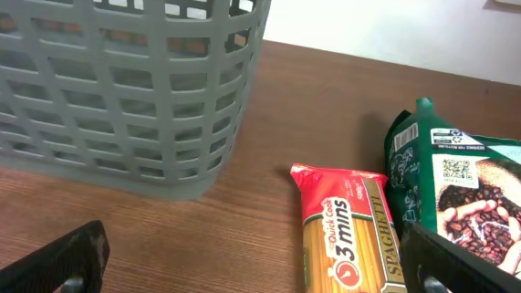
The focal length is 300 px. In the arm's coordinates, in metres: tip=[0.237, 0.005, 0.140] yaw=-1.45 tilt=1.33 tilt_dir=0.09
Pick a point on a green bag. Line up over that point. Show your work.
Green bag: pixel (469, 184)
Where the gripper would land: below the picture
Gap right in the picture ≈ 0.182 m
Gap up in the picture ≈ 0.104 m
Picture right, in the arm's axes = (cos(yaw), sin(yaw)) = (cos(-1.45), sin(-1.45)) = (0.121, -0.993)
Picture up, in the arm's axes = (-sin(yaw), cos(yaw)) = (0.993, 0.121)
Move = gap right × picture right + gap up × picture up = 0.182 × (0.121, -0.993) + 0.104 × (0.993, 0.121) = (0.125, -0.168) m
New position = tip + move = (0.237, 0.005) + (0.125, -0.168) = (0.362, -0.163) m
Distance to move = √(0.125² + (-0.168)²) = 0.209 m
Lined up before moving (within 0.02 m)? 0.209 ≥ 0.02, so no
